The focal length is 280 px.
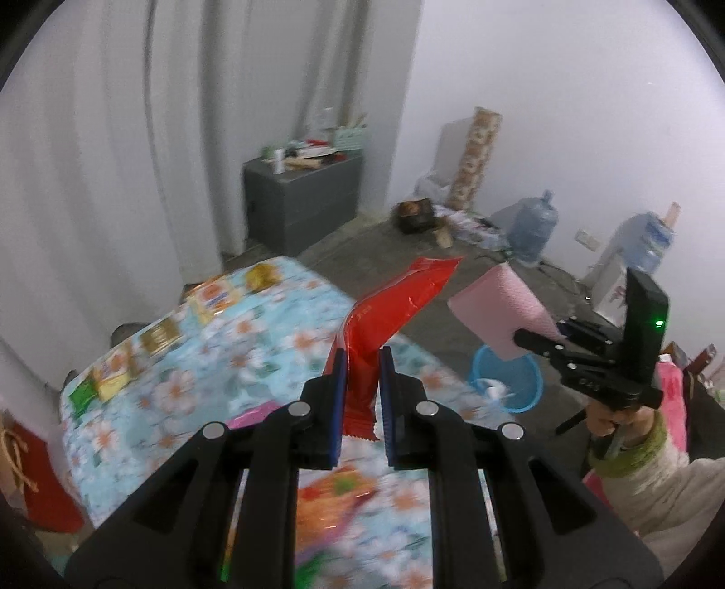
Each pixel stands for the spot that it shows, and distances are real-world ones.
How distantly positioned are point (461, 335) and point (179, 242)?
123.0cm

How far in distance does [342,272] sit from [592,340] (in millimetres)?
1117

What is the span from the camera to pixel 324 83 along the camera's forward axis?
1.17 meters

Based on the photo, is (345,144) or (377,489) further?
(345,144)

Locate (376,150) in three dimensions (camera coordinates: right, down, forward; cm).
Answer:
(6.5, -77.4, 140.8)

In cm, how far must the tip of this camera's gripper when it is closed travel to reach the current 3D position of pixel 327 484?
23.9

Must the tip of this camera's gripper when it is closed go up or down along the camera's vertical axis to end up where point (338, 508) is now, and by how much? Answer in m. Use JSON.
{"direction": "down", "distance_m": 0.212}

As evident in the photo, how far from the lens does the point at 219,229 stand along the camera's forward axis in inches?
44.87

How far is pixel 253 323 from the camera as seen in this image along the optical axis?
412mm

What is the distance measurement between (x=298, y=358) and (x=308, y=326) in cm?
6.2

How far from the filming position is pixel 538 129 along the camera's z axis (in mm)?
1241

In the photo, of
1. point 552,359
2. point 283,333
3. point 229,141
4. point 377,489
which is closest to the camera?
point 552,359

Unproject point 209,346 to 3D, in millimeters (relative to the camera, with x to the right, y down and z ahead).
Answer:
(-236, 86, 372)

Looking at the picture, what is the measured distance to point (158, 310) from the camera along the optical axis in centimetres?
93.2

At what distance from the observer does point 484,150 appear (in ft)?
4.61

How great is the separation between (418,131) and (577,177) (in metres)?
1.04

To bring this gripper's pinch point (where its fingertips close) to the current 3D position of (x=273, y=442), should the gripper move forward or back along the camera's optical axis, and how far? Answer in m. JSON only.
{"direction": "back", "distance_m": 0.069}

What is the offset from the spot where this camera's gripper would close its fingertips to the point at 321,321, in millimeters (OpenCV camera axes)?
(-70, 15, 315)

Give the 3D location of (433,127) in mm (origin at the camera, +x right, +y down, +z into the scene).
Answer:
(443, -1046, 1540)

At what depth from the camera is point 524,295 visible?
0.22m

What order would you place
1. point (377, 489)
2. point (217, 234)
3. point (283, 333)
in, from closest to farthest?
point (377, 489) → point (283, 333) → point (217, 234)

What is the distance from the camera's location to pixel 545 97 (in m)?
1.10

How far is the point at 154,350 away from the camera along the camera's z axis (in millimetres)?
339

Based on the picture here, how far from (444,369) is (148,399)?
45.4 cm

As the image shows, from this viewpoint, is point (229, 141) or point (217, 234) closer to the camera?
point (229, 141)

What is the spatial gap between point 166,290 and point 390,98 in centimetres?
140.0

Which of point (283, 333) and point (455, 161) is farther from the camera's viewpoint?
point (455, 161)
